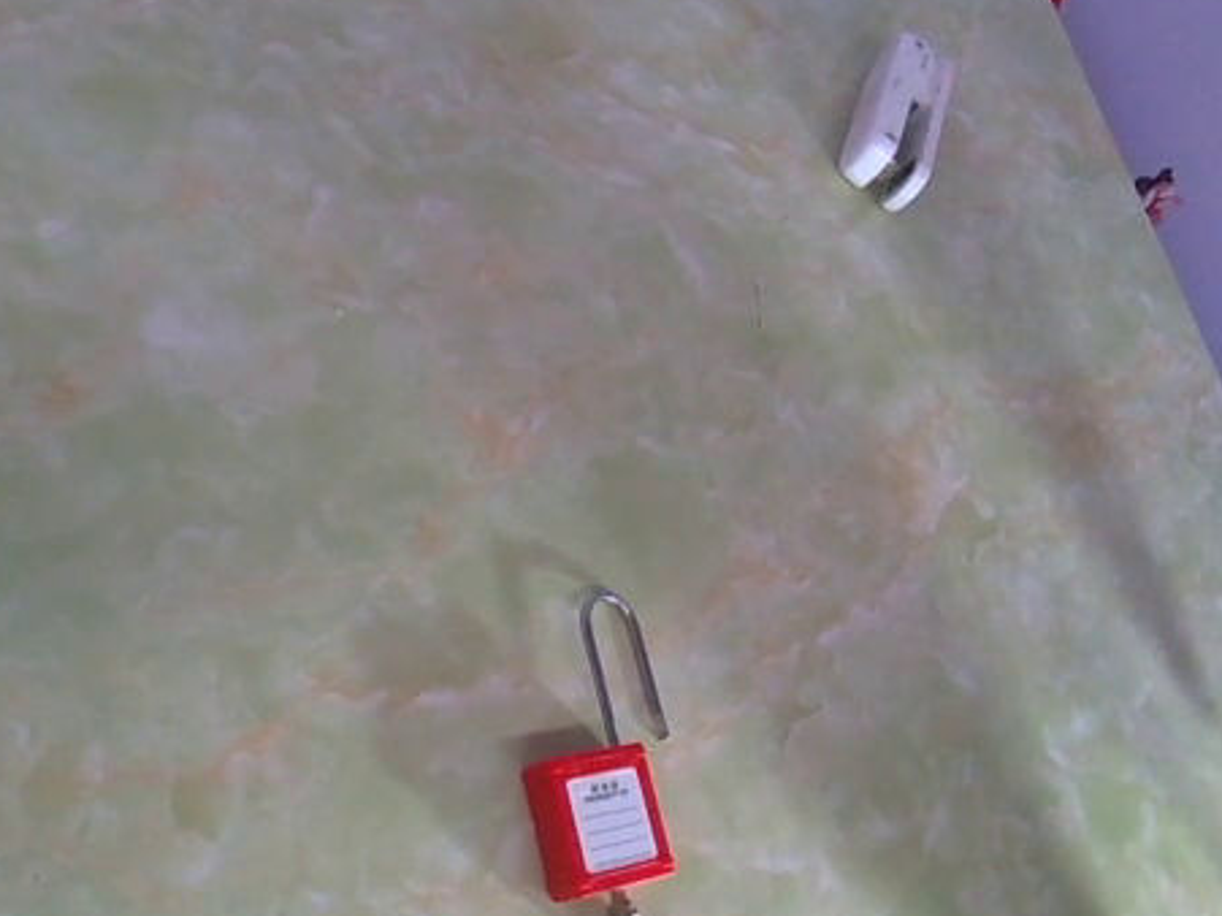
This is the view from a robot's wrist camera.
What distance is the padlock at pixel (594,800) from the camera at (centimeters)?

Looks like 34.4 centimeters.

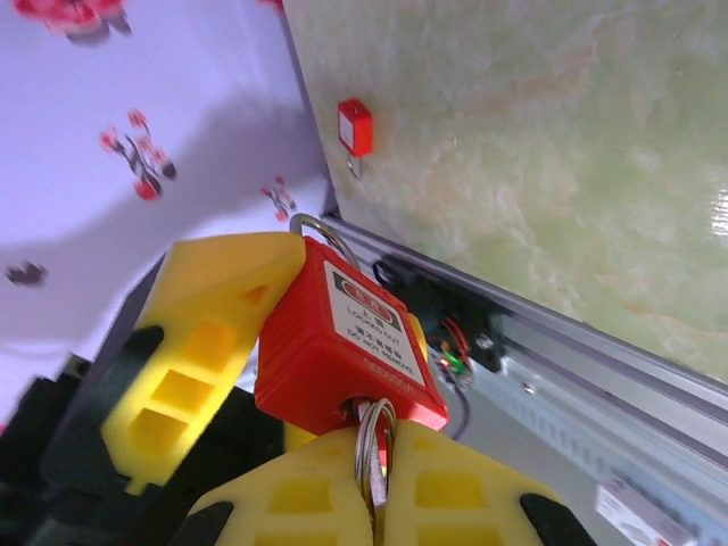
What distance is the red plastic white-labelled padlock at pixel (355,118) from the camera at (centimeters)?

Looks like 43.3 centimeters.

